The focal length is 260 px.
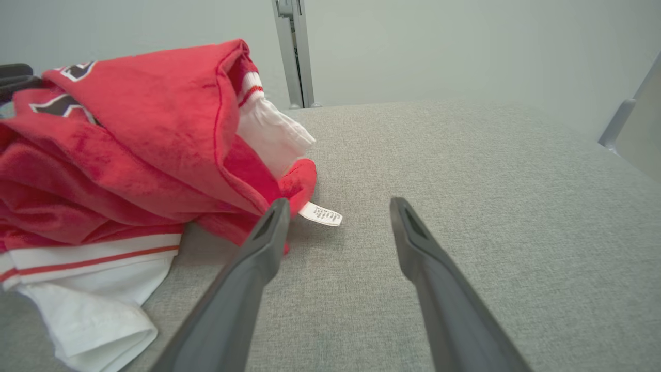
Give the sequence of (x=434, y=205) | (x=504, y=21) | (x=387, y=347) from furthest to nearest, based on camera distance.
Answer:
(x=504, y=21)
(x=434, y=205)
(x=387, y=347)

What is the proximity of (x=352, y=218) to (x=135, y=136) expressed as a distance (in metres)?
0.163

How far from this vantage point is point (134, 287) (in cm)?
17.4

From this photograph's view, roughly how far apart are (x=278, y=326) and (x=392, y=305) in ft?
0.250

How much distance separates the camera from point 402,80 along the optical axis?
74.8cm

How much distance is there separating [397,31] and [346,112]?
0.413 metres

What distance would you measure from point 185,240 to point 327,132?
21.4cm

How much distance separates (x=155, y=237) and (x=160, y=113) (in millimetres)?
105

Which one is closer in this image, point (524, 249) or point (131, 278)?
point (131, 278)

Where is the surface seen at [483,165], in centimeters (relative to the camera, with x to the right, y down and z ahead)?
(16.8, -2.1, 27.7)

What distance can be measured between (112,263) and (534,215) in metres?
0.328

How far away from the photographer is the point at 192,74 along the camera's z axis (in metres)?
0.132

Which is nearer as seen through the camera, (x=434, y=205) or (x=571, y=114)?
(x=434, y=205)

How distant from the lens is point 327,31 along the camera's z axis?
0.665 metres

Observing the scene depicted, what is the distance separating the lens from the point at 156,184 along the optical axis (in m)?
0.134

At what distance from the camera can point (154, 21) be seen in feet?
2.093

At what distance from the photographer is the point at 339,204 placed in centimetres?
23.6

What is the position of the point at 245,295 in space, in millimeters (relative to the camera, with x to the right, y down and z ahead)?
(-23, 30, 68)

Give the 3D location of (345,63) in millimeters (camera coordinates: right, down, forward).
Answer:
(45, -343, 717)

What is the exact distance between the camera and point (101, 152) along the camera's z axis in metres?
0.122

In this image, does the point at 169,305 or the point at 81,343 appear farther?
the point at 169,305

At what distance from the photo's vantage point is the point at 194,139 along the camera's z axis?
12.0cm

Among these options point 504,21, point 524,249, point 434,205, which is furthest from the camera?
point 504,21
